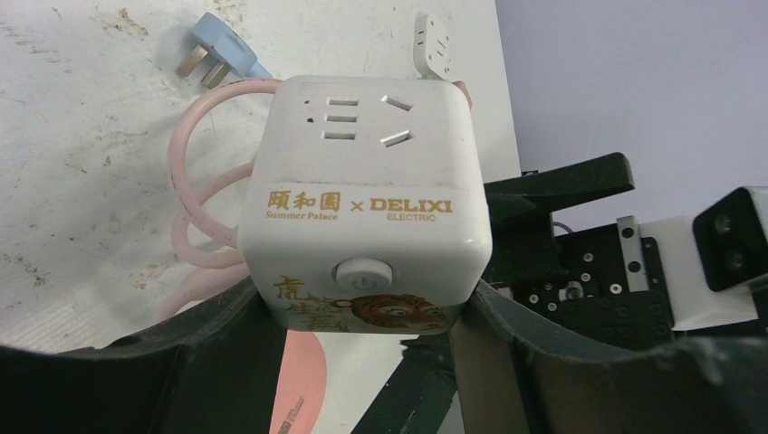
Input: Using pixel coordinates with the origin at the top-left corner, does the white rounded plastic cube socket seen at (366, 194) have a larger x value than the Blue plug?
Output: yes
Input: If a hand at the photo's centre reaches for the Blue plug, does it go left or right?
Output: left
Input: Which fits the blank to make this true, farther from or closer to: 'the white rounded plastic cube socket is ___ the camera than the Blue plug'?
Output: closer to
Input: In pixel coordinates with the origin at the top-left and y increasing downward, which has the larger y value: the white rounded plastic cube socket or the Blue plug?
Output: the white rounded plastic cube socket
